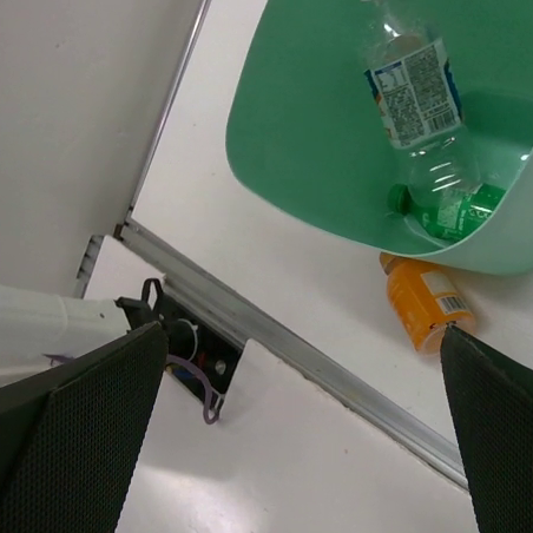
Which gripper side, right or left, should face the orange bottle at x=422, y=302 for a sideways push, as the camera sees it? Right
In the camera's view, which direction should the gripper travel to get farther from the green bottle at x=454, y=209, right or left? Left
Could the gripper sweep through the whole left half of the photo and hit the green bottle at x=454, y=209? No
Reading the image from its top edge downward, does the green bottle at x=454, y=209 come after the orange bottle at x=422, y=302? No
